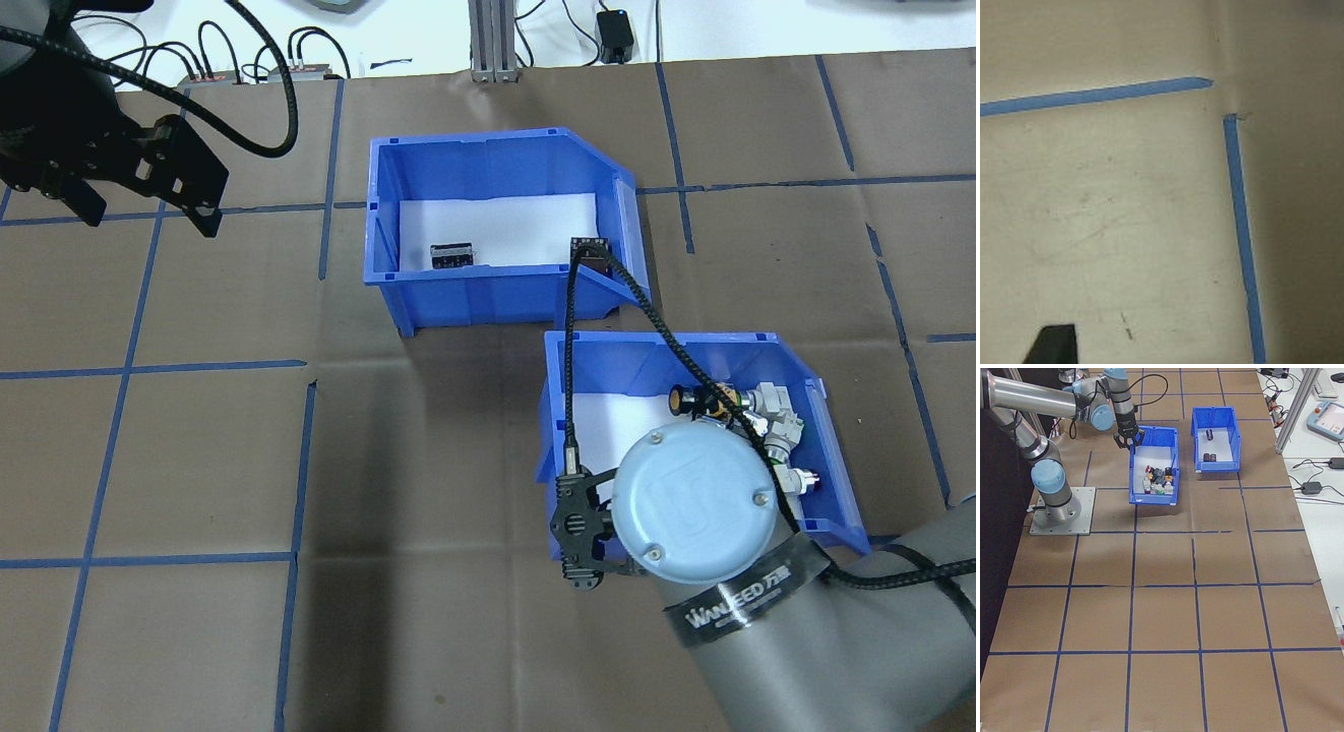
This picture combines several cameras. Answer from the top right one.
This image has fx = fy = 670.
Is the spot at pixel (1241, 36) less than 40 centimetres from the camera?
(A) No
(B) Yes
(A) No
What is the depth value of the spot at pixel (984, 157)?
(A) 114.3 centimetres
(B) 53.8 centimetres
(B) 53.8 centimetres
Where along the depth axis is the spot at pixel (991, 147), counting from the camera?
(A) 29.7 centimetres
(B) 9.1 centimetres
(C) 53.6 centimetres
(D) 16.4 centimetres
(C) 53.6 centimetres
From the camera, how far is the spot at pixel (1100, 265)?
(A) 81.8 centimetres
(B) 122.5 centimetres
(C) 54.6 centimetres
(C) 54.6 centimetres
